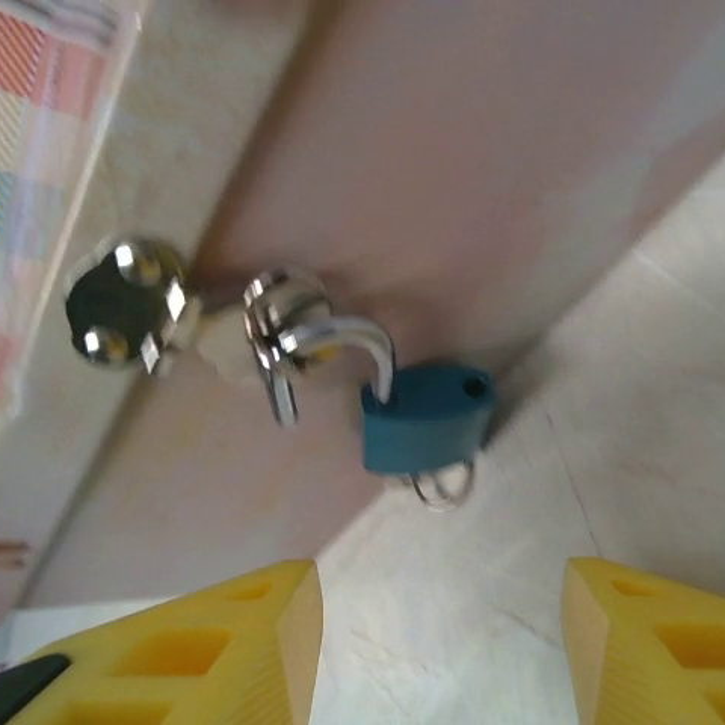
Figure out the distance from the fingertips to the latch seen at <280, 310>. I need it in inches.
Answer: 1.9
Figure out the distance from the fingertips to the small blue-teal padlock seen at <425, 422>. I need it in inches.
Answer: 1.2
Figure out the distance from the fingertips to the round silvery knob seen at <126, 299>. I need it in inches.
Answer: 2.4
